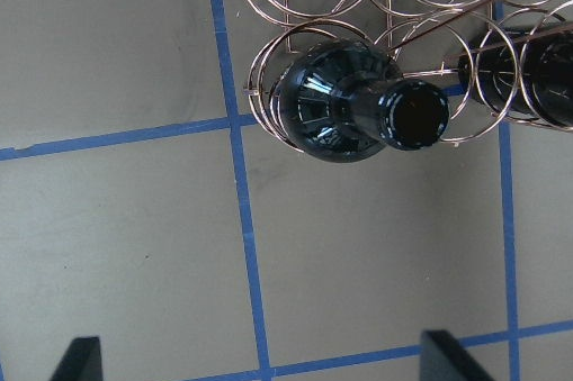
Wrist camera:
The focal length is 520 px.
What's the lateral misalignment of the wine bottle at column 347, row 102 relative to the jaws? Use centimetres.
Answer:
right by 5.0 centimetres
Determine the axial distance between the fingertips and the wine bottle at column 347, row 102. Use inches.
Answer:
3.9 inches
